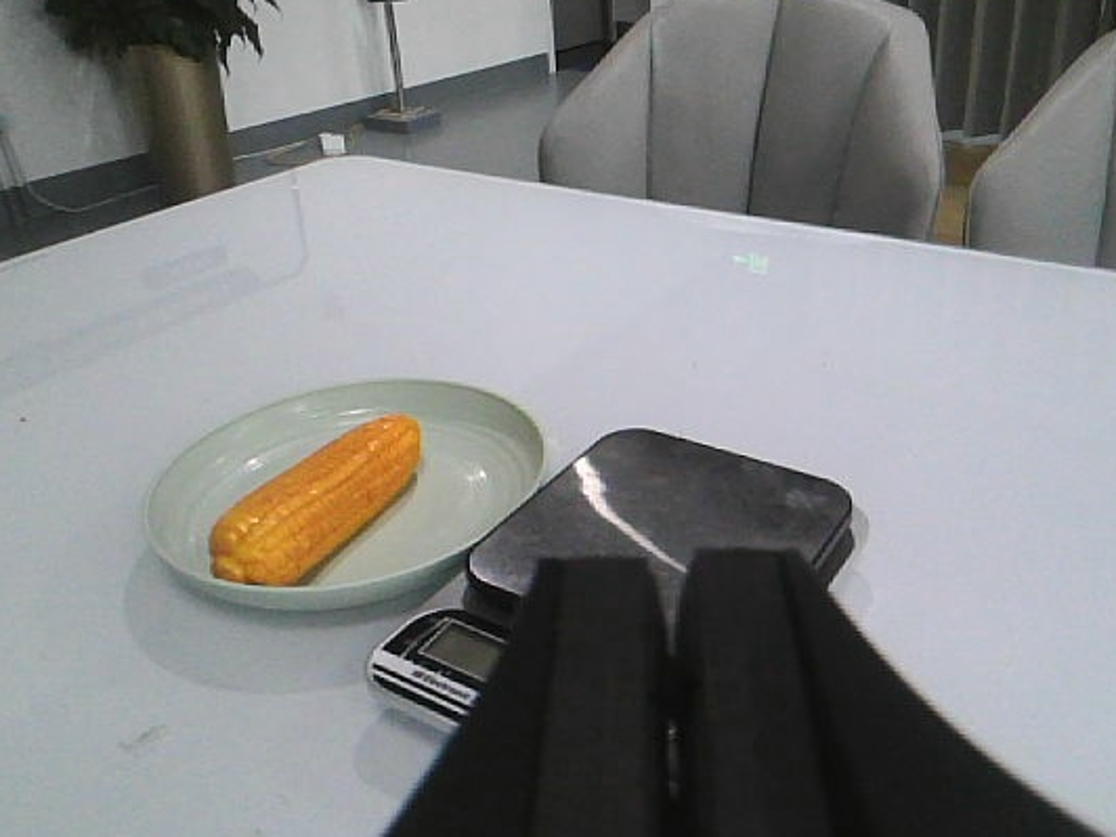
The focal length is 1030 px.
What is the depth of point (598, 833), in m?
0.07
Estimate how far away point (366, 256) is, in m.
0.90
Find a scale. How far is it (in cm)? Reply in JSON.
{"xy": [659, 498], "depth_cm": 48.1}
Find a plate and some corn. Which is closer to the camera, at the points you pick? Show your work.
Plate: at (481, 466), depth ≈ 56.5 cm
Corn: at (309, 510), depth ≈ 47.8 cm
Comparison: 47.8 < 56.5
Answer: corn
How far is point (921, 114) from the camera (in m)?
1.09
